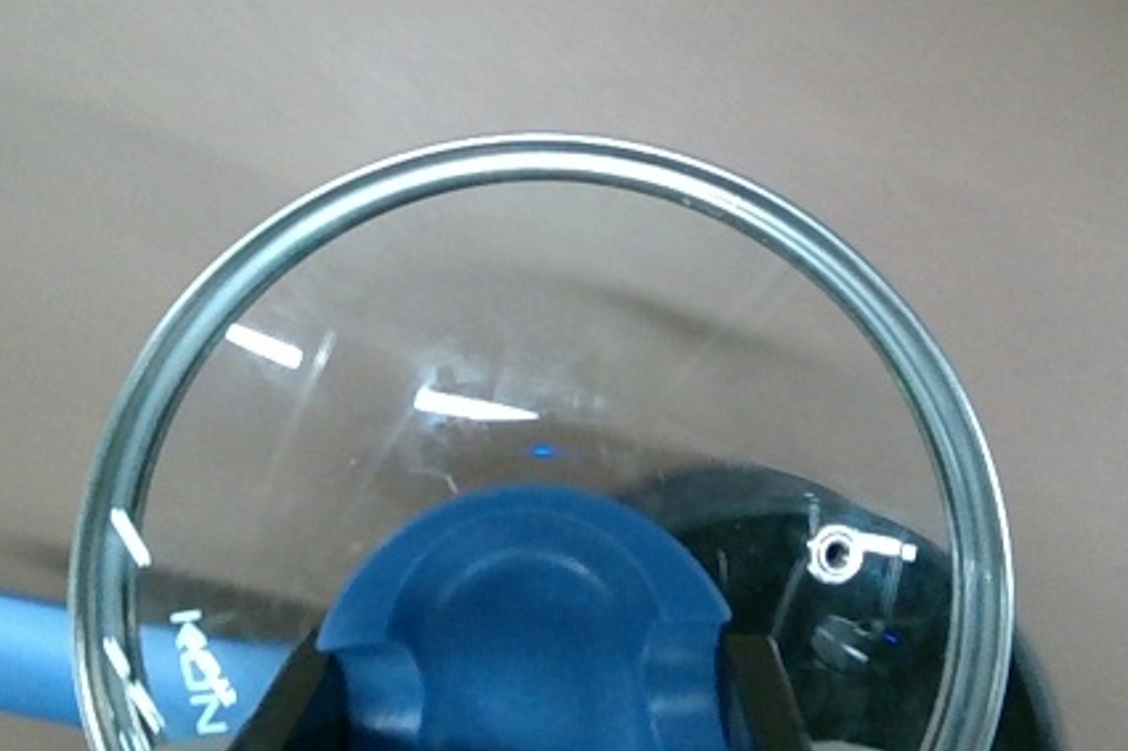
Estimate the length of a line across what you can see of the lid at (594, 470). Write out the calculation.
Physical size: about 17.9 cm
Endpoints: (100, 452), (997, 486)
Size in pixels = sqrt((997 - 100)^2 + (486 - 452)^2) = 898 px
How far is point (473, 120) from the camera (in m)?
0.362
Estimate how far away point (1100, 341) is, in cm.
37.4
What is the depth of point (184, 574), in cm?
22.2
